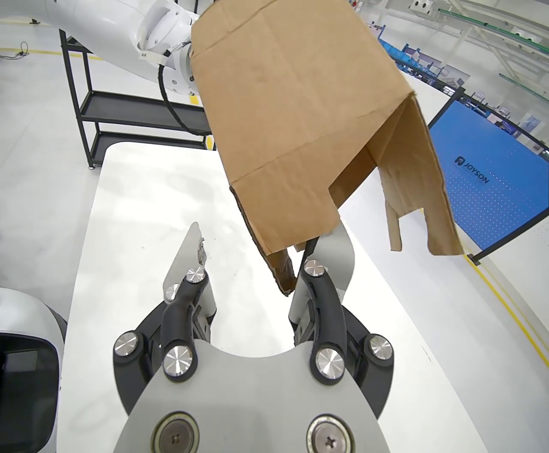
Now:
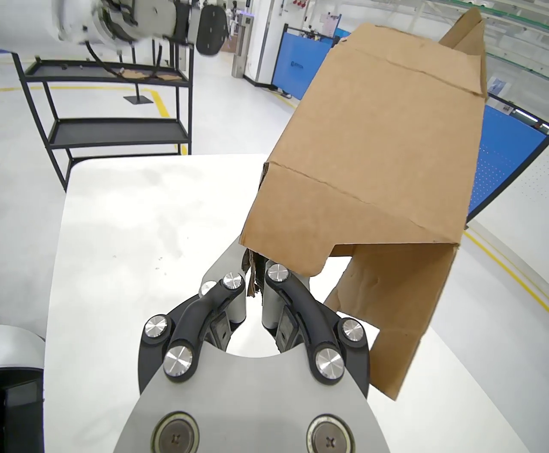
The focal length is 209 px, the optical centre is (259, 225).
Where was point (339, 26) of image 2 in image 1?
[381, 37]
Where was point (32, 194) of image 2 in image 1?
[56, 161]
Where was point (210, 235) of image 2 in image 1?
[234, 236]
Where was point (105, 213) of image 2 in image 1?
[135, 197]
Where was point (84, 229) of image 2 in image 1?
[113, 211]
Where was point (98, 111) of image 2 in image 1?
[131, 89]
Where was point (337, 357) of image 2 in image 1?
on the gripper
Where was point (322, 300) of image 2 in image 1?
hidden
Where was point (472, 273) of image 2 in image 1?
[477, 310]
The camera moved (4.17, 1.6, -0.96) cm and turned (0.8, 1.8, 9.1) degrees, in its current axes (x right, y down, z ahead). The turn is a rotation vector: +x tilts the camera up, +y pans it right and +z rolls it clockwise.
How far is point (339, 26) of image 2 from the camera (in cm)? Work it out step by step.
Match in image 1: (381, 37)
Lens distortion: too large to triangulate
Estimated depth ≈ 396.3 cm
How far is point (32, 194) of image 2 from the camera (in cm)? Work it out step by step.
Match in image 1: (56, 161)
Lens distortion: too large to triangulate
Estimated depth ≈ 121.4 cm
